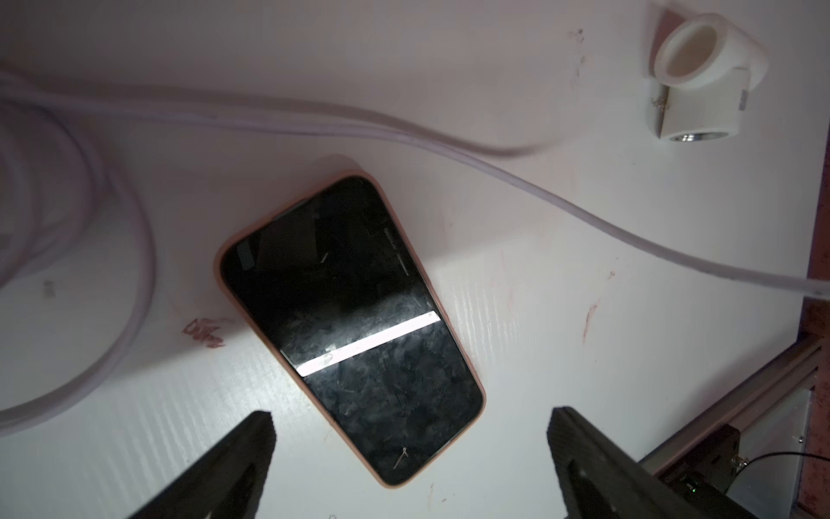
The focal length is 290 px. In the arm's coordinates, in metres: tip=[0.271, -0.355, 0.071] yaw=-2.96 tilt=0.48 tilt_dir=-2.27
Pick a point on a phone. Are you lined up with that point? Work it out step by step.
Phone: at (321, 273)
Going straight down, the gripper lands at: (374, 352)
Offset right in the image ≈ -0.022 m
Offset up in the image ≈ 0.039 m
Image right, in the arm's axes = (cos(yaw), sin(yaw)) = (cos(-2.96), sin(-2.96)) = (-0.984, -0.181)
Image up, in the arm's axes = (-sin(yaw), cos(yaw)) = (0.181, -0.984)
Move = offset right × image right + offset up × image up = -0.022 × (-0.984, -0.181) + 0.039 × (0.181, -0.984) = (0.029, -0.034) m
Goal = tip + move = (0.271, -0.355) + (0.029, -0.034) = (0.300, -0.389) m
Distance to move = √(0.029² + (-0.034)²) = 0.045 m
Lined up (within 0.02 m)? 0.045 ≥ 0.02, so no
